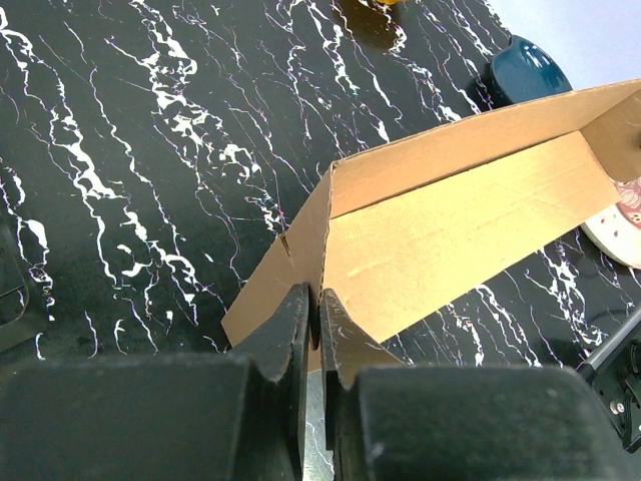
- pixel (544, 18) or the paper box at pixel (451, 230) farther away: pixel (544, 18)
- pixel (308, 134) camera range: 17.2 inches
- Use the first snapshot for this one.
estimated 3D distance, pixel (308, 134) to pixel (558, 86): 17.6 inches
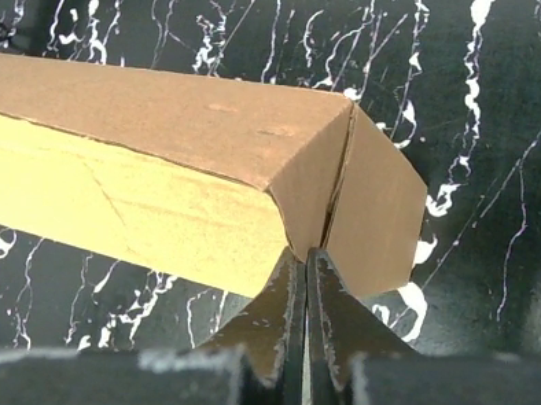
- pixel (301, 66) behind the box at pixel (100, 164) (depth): 7.6 inches
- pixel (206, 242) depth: 6.5 inches
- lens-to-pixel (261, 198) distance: 5.6 inches
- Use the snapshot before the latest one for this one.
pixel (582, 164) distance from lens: 10.6 inches
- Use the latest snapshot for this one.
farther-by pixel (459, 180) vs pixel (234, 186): 6.7 inches
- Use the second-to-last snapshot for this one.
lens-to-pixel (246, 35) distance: 18.1 inches
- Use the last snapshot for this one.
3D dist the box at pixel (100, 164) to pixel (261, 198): 2.3 inches
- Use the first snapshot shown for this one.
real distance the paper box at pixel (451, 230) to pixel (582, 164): 5.3 inches
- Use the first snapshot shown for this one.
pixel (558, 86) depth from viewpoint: 24.1 inches
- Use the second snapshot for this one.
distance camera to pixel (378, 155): 8.1 inches
